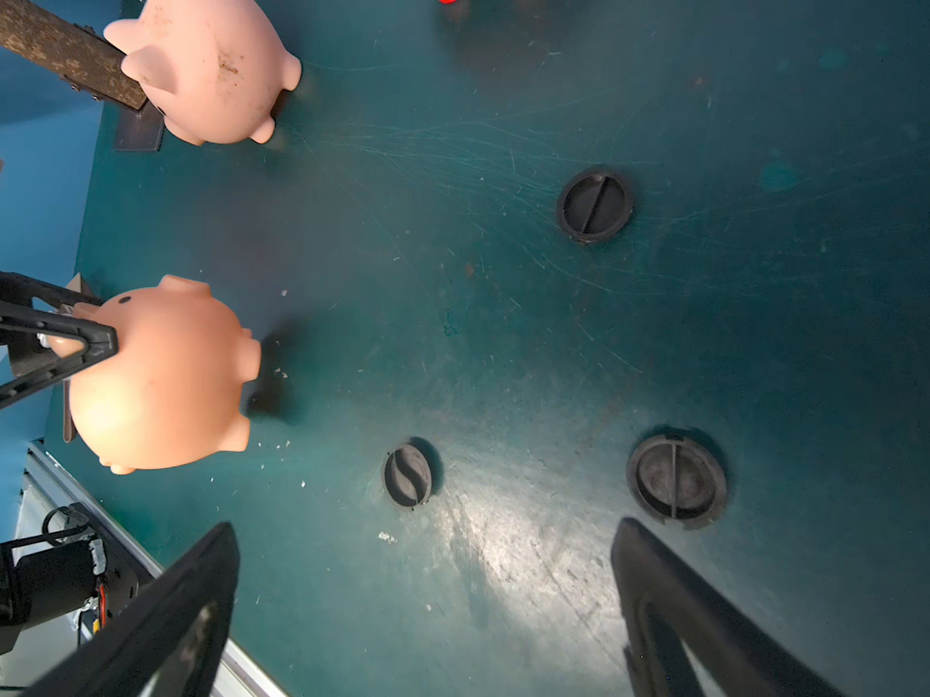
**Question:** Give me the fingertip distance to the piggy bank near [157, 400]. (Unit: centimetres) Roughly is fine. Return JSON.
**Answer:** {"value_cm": 21}

